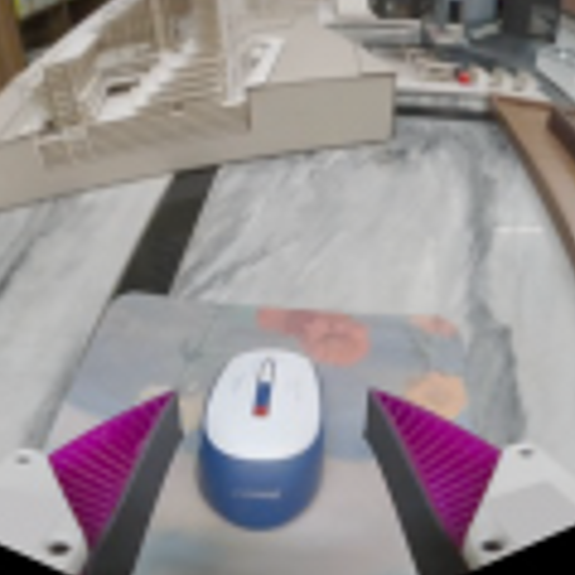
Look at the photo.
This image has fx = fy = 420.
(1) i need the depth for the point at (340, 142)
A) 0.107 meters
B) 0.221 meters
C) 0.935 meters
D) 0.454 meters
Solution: D)
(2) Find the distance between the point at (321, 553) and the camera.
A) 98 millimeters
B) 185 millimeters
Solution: B)
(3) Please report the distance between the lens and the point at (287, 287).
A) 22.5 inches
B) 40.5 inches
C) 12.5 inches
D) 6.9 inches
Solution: C)
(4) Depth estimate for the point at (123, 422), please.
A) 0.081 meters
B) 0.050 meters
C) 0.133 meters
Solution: C)
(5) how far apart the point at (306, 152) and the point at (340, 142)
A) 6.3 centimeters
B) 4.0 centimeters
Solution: B)
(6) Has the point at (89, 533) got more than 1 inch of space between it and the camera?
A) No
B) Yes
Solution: B)
